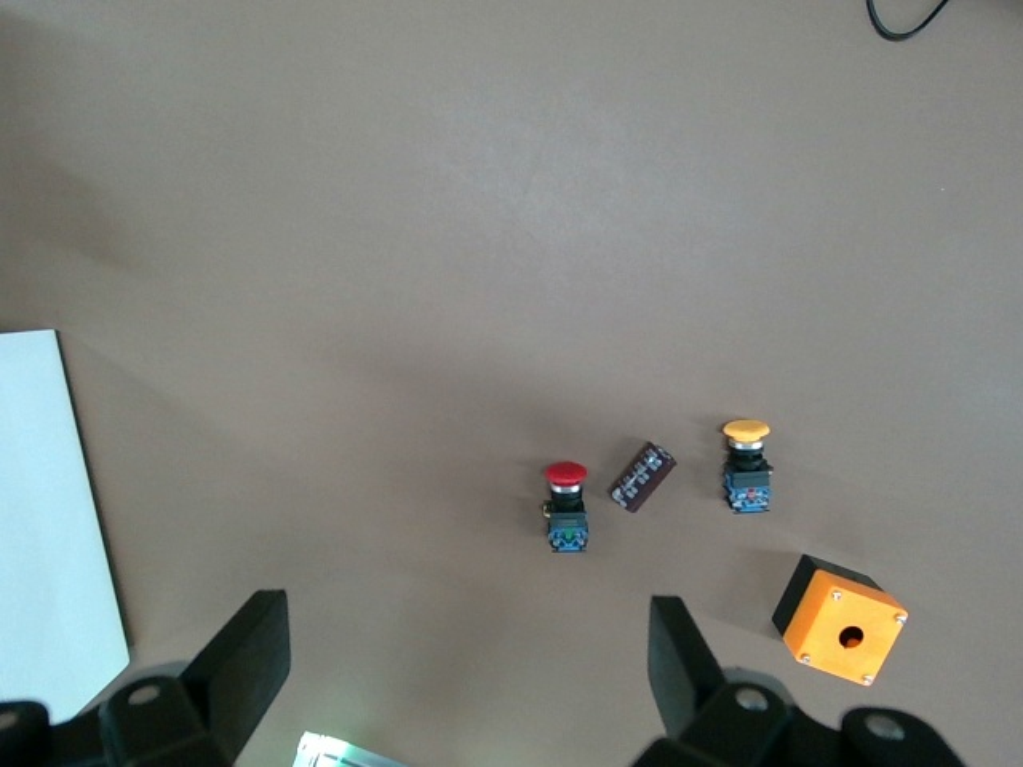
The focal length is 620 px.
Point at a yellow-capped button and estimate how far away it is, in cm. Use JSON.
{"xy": [744, 432], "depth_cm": 53.9}
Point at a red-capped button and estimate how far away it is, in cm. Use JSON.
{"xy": [563, 475], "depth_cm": 55.3}
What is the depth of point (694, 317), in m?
0.550
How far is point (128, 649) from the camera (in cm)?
64.8
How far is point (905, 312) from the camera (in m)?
0.539
